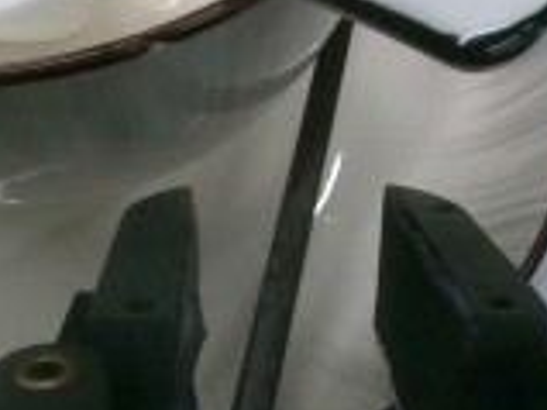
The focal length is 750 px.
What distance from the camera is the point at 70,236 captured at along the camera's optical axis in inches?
5.53

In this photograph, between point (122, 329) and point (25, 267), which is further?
point (25, 267)

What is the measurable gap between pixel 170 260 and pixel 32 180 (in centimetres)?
2.9

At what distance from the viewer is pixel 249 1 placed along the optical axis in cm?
8.3

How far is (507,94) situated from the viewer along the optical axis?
146mm

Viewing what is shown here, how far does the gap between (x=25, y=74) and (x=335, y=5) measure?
0.033 m

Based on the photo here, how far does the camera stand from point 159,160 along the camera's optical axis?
91 millimetres

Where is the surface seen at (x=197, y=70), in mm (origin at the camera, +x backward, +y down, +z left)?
(-87, -16, 9)

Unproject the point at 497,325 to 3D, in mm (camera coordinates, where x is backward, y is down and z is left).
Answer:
(-72, 11, -21)

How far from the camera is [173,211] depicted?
0.090 metres

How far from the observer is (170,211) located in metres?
0.090

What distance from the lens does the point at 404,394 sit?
0.301 ft

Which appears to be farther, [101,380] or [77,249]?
[77,249]

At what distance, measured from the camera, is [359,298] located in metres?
0.135

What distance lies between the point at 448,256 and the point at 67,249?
0.081m

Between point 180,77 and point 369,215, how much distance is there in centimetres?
6.9

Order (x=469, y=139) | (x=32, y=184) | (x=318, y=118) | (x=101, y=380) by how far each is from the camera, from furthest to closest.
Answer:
(x=469, y=139), (x=318, y=118), (x=32, y=184), (x=101, y=380)

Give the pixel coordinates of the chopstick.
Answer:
(270, 346)
